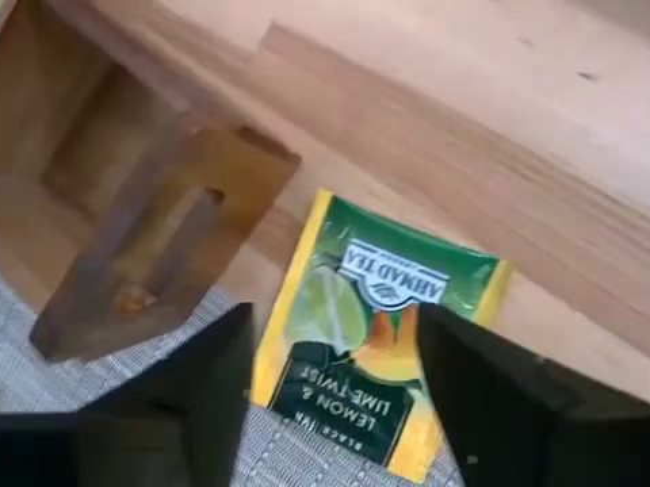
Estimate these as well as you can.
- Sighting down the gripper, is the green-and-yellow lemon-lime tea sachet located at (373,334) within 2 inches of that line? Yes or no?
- Yes.
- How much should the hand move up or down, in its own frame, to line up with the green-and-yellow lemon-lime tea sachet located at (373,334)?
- Down: 0.9 inches.
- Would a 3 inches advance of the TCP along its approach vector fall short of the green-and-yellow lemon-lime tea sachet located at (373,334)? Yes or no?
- No.
